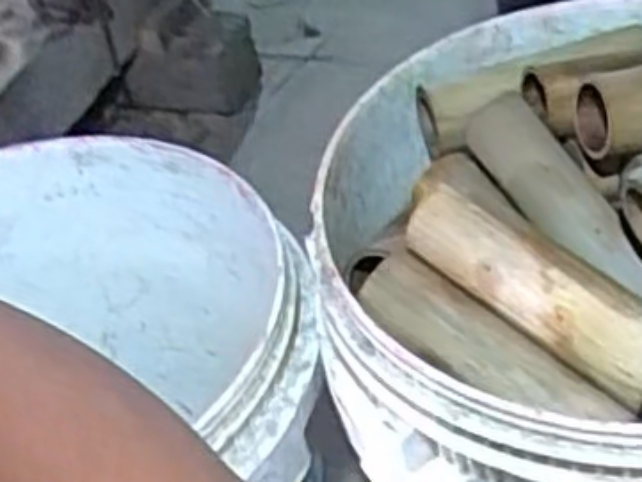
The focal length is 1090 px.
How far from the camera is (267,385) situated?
2.381 feet

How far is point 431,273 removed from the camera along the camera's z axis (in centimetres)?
66.7

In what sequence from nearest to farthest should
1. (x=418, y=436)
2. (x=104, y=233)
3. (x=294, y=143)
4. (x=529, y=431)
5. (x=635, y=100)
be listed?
(x=529, y=431) → (x=418, y=436) → (x=635, y=100) → (x=104, y=233) → (x=294, y=143)

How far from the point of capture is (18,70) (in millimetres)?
1495

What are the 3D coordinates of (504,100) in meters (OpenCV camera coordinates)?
(0.120, -0.092, 0.709)

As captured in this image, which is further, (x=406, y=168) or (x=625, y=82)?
(x=406, y=168)

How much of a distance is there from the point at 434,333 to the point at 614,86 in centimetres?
20.3

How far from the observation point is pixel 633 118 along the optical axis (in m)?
0.69

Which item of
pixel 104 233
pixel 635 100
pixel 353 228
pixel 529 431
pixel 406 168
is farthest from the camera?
pixel 104 233

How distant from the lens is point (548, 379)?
609 millimetres

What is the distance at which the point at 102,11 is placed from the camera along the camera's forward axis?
156.9 centimetres

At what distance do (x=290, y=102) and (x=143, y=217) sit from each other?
0.87 meters

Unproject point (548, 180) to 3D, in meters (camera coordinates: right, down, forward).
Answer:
(0.148, -0.039, 0.698)

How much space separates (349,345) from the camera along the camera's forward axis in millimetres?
649

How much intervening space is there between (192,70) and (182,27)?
0.232 feet

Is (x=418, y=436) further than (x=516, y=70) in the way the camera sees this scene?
No

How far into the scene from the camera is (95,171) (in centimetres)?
93.3

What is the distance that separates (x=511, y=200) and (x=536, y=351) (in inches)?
5.38

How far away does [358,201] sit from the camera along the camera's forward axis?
81.1cm

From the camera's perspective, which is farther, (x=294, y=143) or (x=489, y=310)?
(x=294, y=143)

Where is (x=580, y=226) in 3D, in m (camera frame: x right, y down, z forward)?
(0.166, -0.009, 0.685)

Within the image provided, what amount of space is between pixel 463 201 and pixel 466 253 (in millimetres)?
35

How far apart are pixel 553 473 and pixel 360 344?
0.445ft
